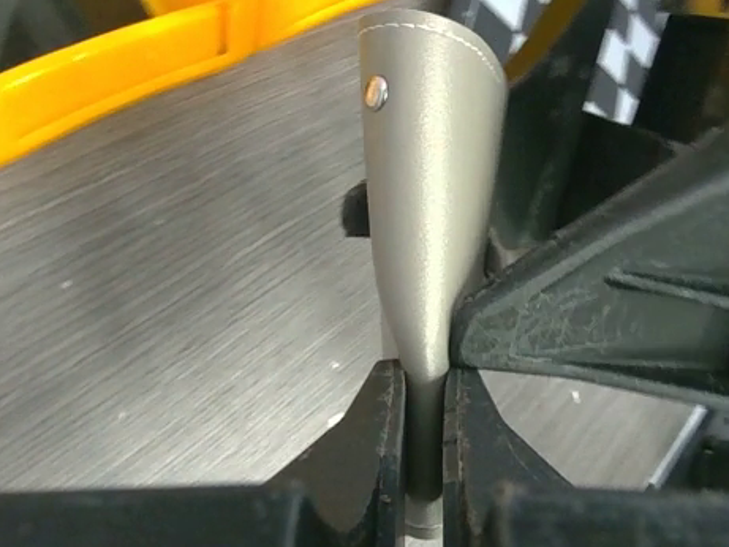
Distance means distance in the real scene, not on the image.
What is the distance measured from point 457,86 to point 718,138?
0.183 ft

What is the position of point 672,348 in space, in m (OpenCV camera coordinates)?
(0.071, 0.017, 0.150)

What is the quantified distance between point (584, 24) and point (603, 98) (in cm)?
28.1

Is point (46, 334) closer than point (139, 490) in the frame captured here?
No

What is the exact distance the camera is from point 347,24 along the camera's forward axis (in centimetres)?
36.6

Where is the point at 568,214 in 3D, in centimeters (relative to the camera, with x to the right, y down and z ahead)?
(7.0, -2.0, 22.8)

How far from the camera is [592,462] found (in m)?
0.431

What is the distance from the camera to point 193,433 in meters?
0.284

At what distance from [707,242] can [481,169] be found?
52 mm

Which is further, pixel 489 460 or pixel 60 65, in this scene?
pixel 60 65

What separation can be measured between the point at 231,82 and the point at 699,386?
0.808 ft

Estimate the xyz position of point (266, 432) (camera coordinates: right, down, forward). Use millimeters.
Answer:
(-42, 69, 302)

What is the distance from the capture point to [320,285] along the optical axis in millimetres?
330

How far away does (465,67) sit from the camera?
13.5 centimetres

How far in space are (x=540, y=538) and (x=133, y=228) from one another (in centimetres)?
26.9

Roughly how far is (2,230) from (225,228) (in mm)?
85

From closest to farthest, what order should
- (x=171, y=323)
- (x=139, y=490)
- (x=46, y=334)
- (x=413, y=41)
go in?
(x=139, y=490)
(x=413, y=41)
(x=46, y=334)
(x=171, y=323)

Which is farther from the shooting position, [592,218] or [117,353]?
[117,353]

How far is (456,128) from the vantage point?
13.5cm

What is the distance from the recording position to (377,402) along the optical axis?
11.5cm

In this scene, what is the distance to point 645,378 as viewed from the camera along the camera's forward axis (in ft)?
0.476

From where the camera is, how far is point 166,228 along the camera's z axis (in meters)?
0.291

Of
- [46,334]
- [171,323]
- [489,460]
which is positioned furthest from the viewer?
[171,323]
